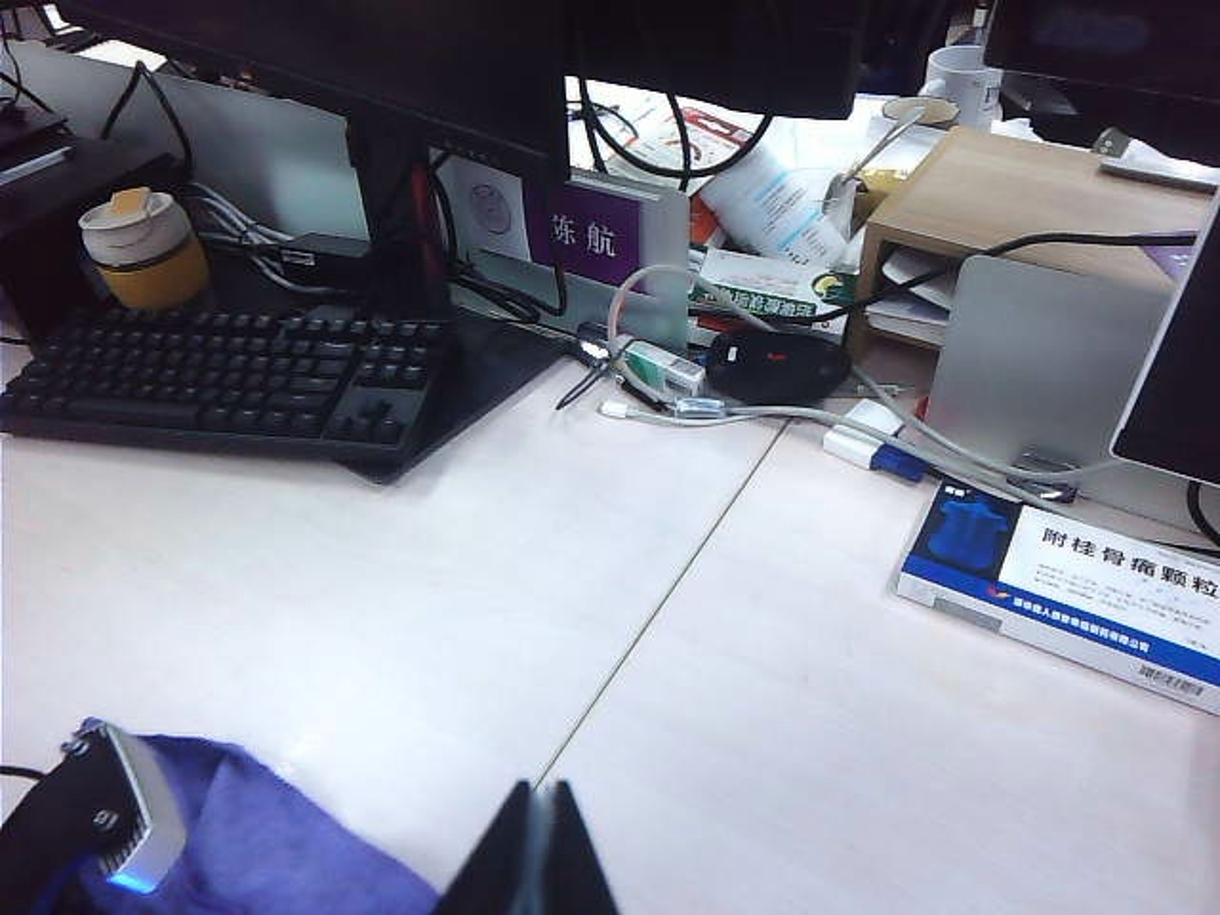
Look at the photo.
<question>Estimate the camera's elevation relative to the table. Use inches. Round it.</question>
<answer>about 18 in</answer>
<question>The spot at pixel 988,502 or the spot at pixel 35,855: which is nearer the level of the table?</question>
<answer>the spot at pixel 988,502</answer>
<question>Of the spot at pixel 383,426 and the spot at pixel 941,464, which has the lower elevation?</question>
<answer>the spot at pixel 941,464</answer>
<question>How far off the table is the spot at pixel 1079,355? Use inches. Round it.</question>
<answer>about 4 in</answer>
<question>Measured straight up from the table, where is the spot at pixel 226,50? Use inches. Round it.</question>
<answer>about 11 in</answer>
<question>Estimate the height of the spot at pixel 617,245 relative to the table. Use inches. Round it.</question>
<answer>about 4 in</answer>
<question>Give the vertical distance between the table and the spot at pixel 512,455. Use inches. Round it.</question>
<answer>about 0 in</answer>
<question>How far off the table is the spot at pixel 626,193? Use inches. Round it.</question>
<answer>about 6 in</answer>
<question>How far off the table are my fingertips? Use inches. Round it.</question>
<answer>about 14 in</answer>
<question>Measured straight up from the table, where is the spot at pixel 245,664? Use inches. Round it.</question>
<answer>about 0 in</answer>
